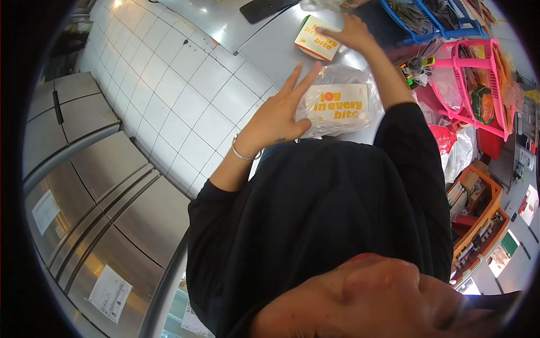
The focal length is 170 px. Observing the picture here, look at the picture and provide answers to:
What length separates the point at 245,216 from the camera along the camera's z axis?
0.645 ft

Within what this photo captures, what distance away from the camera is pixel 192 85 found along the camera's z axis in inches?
47.27

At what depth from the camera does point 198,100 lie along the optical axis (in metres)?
1.267

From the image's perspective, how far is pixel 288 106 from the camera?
0.260 meters

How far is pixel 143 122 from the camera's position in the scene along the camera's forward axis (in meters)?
1.307

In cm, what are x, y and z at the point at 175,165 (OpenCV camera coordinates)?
(-116.7, -2.0, 150.0)

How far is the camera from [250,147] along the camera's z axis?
0.852 ft

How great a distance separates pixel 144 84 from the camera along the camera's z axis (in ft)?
3.844

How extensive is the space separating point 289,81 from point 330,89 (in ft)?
0.561

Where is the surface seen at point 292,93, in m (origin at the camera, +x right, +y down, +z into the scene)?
(0.006, -0.120, 0.263)

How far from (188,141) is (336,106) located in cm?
147.1

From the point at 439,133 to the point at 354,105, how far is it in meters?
0.370

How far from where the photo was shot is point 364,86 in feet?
1.320

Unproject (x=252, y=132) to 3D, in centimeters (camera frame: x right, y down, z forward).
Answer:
(-5.6, -5.4, 25.6)

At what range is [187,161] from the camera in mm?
1475

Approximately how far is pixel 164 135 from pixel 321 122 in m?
1.695
